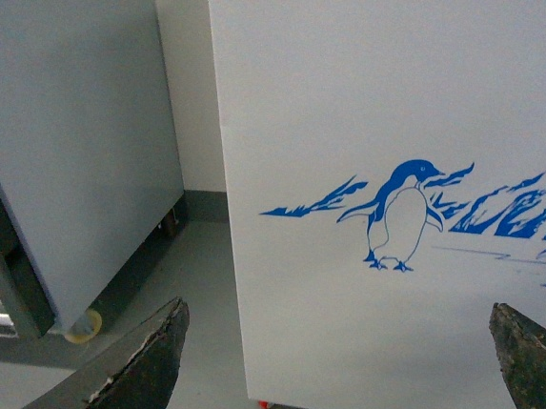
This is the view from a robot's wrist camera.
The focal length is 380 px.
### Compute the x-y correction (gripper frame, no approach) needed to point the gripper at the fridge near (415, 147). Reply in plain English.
Go 9.2 cm right and 3.4 cm down.

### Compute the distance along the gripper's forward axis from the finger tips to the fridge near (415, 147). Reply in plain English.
About 25.8 cm.

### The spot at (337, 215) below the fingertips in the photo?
No.

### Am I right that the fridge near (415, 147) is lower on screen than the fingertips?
No.

